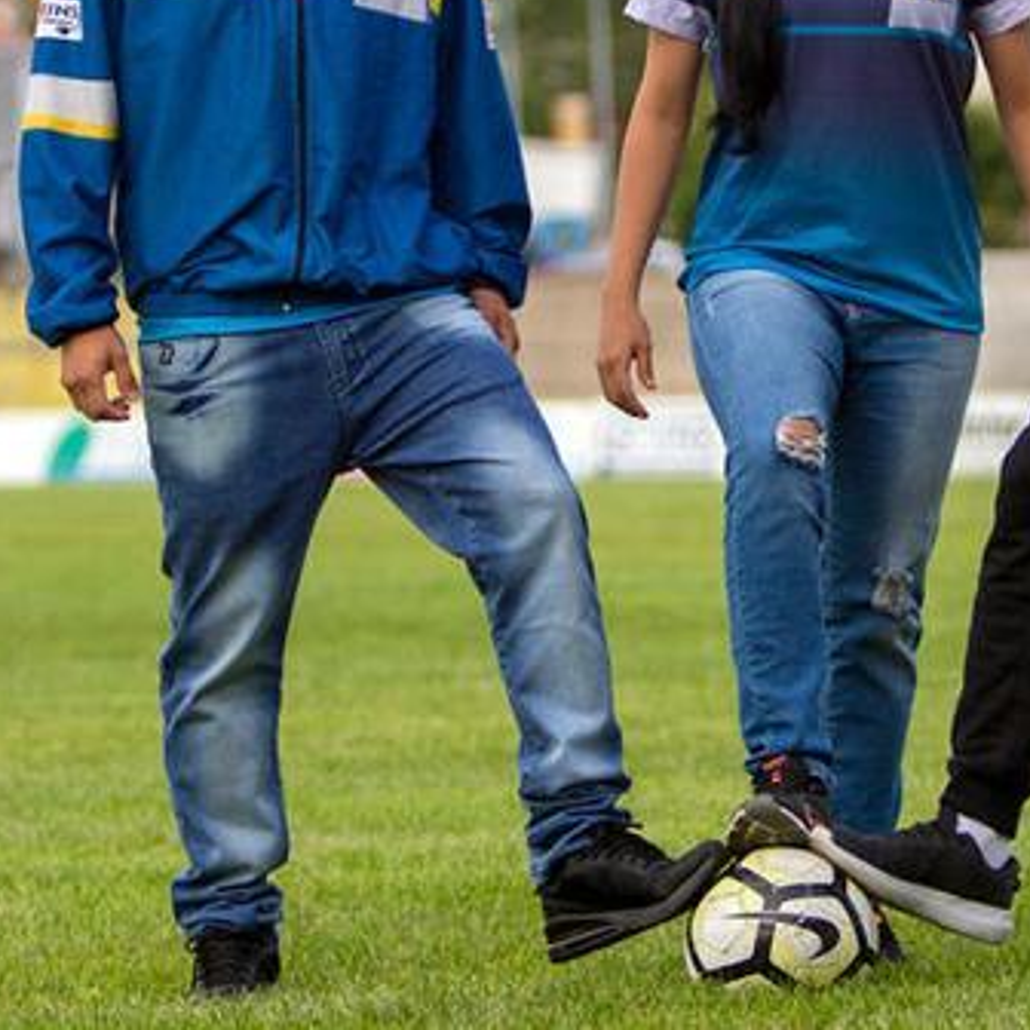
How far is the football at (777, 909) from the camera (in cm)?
691.8
